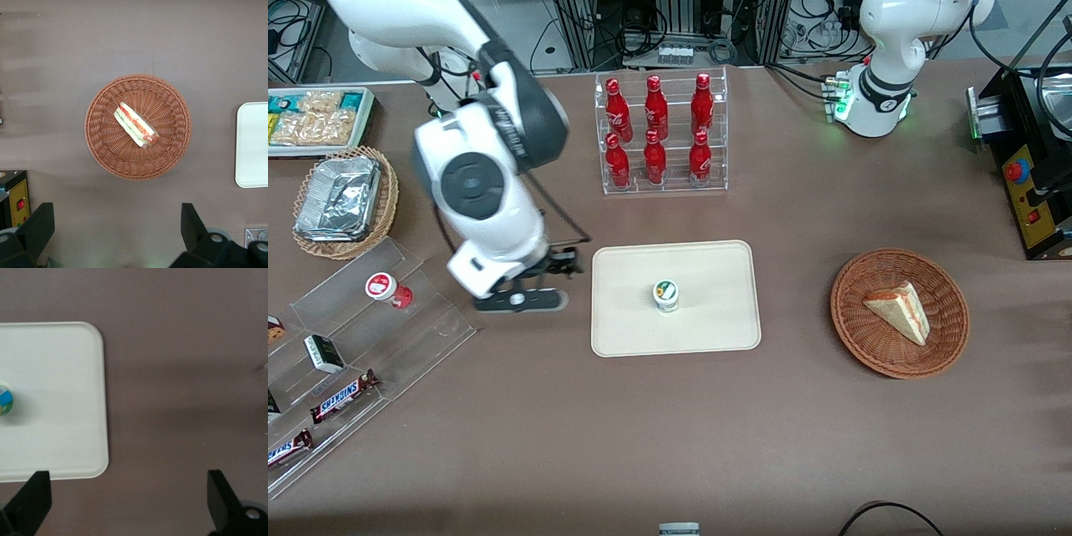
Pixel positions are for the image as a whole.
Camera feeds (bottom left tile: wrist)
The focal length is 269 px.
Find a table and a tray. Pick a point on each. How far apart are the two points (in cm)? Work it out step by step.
Table: pixel (186, 352), depth ≈ 44.1 cm
Tray: pixel (53, 373), depth ≈ 43.1 cm
Difference in the image plane ≈ 21.9 cm
Depth difference = 44.1 - 43.1 = 1.0 cm
Total distance = √(difference in the image plane² + depth difference²) = √(21.9² + 1.0²) = 21.9 cm
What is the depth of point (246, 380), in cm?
46.0
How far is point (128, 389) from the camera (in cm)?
44.9
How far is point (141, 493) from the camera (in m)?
0.497
